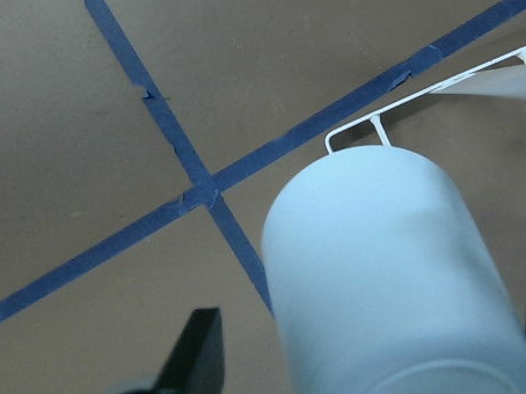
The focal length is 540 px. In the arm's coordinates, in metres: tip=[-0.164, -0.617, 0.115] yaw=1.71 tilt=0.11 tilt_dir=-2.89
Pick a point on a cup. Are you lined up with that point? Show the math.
Cup: at (400, 279)
Spot straight below the gripper: (371, 321)
Offset right in the picture ~ 0.006 m
Offset up in the picture ~ 0.020 m
Picture right, in the arm's axes = (cos(yaw), sin(yaw)) = (cos(1.71), sin(1.71)) = (-0.139, 0.990)
Picture up, in the arm's axes = (-sin(yaw), cos(yaw)) = (-0.990, -0.139)
Move = offset right * picture right + offset up * picture up = 0.006 * (-0.139, 0.990) + 0.020 * (-0.990, -0.139) = (-0.021, 0.003) m
New position = tip + move = (-0.164, -0.617) + (-0.021, 0.003) = (-0.185, -0.614) m
Distance to move = sqrt((-0.021)**2 + 0.003**2) = 0.021 m
Lined up (within 0.02 m)? 0.021 >= 0.02, so no
